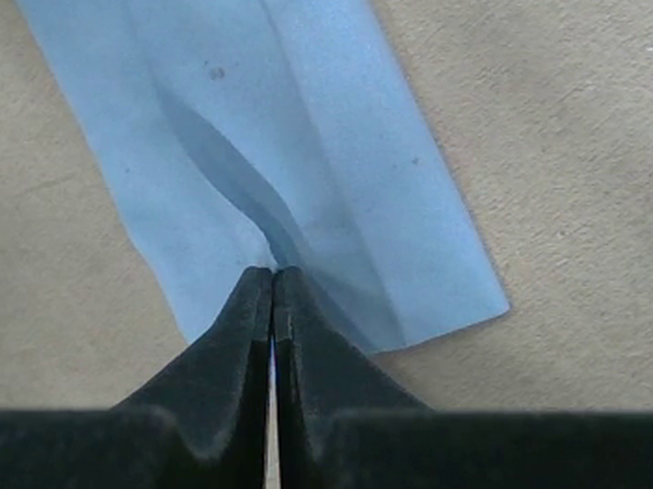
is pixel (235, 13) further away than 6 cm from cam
Yes
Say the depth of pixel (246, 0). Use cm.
~14.7 cm
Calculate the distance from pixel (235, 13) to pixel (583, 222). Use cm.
~8.0 cm
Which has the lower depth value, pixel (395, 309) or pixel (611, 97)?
Pixel (611, 97)
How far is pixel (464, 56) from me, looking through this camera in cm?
~13.7 cm
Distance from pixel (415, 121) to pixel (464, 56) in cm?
~1.5 cm
